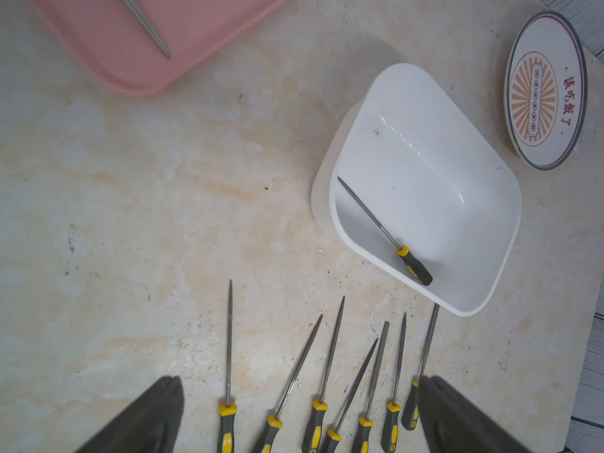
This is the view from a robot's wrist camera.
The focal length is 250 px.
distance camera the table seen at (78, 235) Maybe 18.6 cm.
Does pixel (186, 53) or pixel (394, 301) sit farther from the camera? Pixel (394, 301) is the farther one.
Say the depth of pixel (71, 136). The depth is 18.2 cm.
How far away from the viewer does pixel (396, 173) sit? About 30.1 cm.
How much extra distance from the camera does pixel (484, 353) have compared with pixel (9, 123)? Depth difference is 23.6 cm.
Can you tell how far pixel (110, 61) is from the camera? 18.8 cm from the camera.
